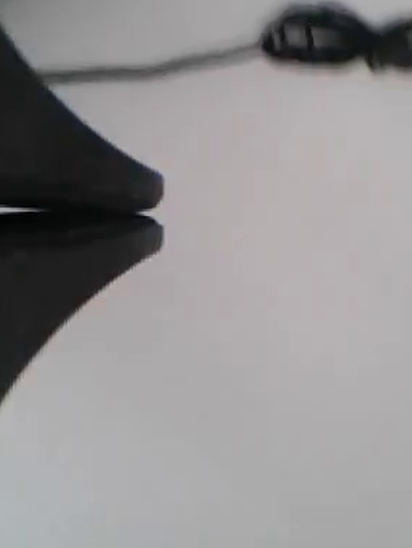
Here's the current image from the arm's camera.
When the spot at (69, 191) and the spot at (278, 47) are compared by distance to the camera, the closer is the spot at (69, 191).
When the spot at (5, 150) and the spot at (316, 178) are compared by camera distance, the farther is the spot at (316, 178).
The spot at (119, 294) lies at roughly 27cm from the camera.
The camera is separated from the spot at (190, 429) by 28cm.
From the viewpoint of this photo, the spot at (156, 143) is 27cm away.
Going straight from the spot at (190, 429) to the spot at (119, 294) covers 6cm.
